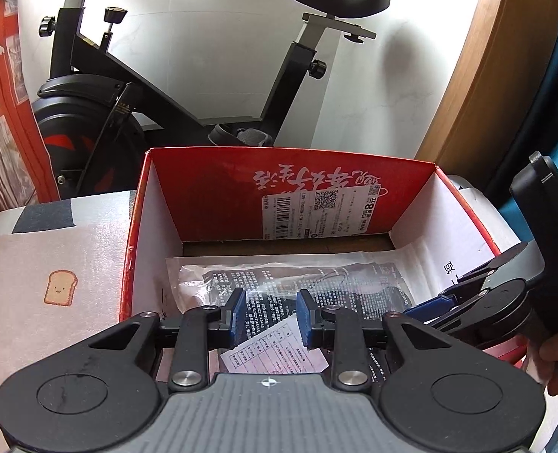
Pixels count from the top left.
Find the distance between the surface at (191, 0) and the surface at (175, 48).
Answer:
0.174 m
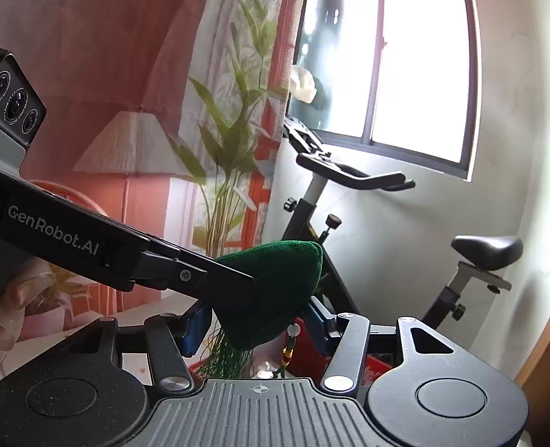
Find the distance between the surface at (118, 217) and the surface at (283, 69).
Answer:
0.647 m
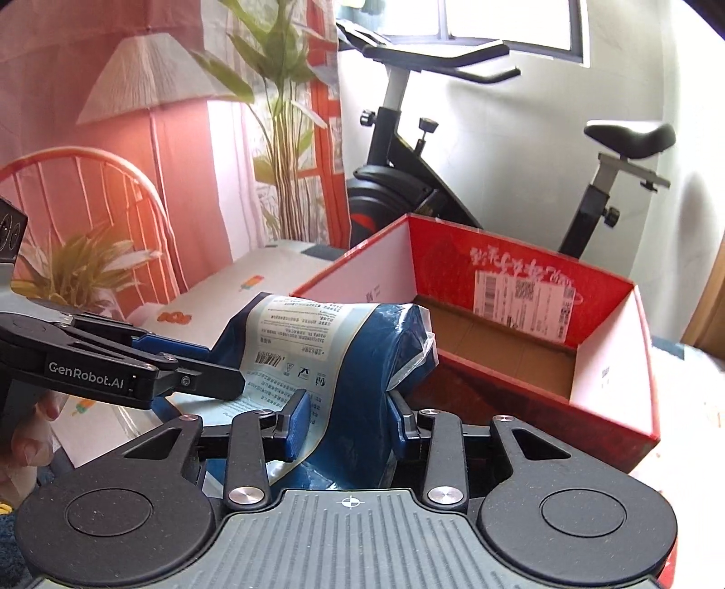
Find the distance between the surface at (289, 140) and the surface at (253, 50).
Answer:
0.217 m
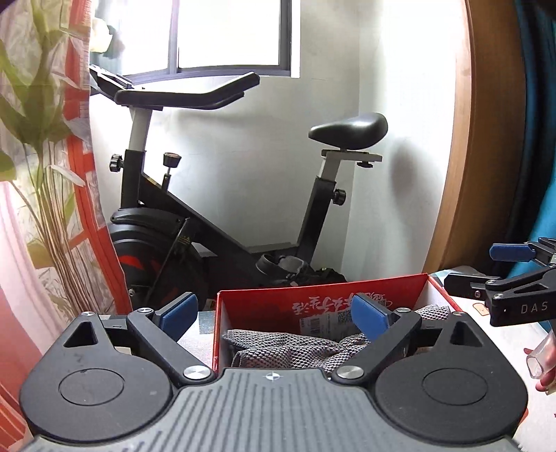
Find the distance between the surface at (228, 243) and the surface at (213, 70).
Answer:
0.743 m
